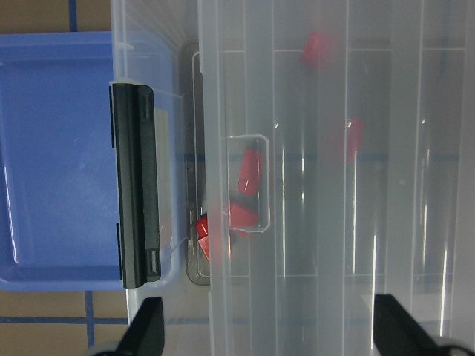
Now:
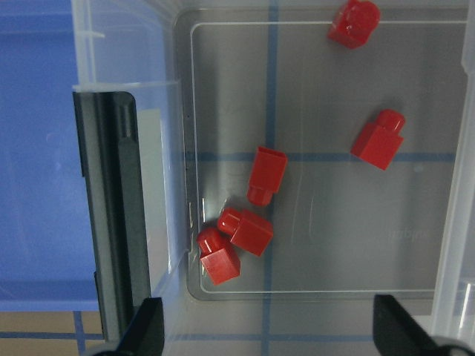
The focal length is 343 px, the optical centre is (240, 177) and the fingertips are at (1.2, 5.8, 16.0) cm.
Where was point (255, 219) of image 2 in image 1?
[243, 206]
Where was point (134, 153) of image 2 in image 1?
[151, 130]
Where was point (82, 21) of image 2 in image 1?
[119, 36]
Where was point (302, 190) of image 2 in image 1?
[281, 185]
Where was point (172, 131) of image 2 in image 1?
[176, 133]
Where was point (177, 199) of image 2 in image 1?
[179, 190]
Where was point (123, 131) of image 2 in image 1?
[144, 114]
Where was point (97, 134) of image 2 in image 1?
[127, 112]
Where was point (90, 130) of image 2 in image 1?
[122, 109]
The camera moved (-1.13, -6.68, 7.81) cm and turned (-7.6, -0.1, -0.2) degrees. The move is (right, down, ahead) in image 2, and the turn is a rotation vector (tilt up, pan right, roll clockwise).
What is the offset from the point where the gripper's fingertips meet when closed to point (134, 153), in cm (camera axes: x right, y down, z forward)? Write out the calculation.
In image 1: (151, 130)
Lens distortion: small
Corrected for the turn = (151, 130) rotated by (7.6, 0.1, 0.2) degrees = (149, 82)
Shift in y = 82 − 153 = -71 px
Pixels from centre = 82 − 177 = -95 px
Depth = (focal length × move down − pixels from centre × move ahead) / shift = (343 × (-6.68) − (-95) × 7.81) / (-71) = (-2291.24 − (-741.95)) / (-71) = -1549.29 / (-71) = 21.8 cm
Right of the camera = (x − centre x) × depth / focal length = (134 − 240) × 21.8 / 343 = -6.7 cm
Down from the camera = (y − centre y) × depth / focal length = (153 − 177) × 21.8 / 343 = -1.5 cm
From the fingertips = (right, down, depth) − fingertips = (-6.7, -1.5, 21.8) − (1.2, 5.8, 16.0) = (-7.9, -7.3, 5.8) cm
Between the fingers? no
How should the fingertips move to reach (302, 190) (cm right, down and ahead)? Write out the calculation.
In image 1: (281, 185)
Lens distortion: small
Corrected for the turn = (281, 185) rotated by (7.6, 0.1, 0.2) degrees = (282, 139)
Shift in y = 139 − 190 = -51 px
Pixels from centre = 139 − 177 = -38 px
Depth = (focal length × move down − pixels from centre × move ahead) / shift = (343 × (-6.68) − (-38) × 7.81) / (-51) = (-2291.24 − (-296.78)) / (-51) = -1994.46 / (-51) = 39.1 cm
Right of the camera = (x − centre x) × depth / focal length = (302 − 240) × 39.1 / 343 = 7.1 cm
Down from the camera = (y − centre y) × depth / focal length = (190 − 177) × 39.1 / 343 = 1.5 cm
From the fingertips = (right, down, depth) − fingertips = (7.1, 1.5, 39.1) − (1.2, 5.8, 16.0) = (5.9, -4.3, 23.1) cm
Between the fingers? no
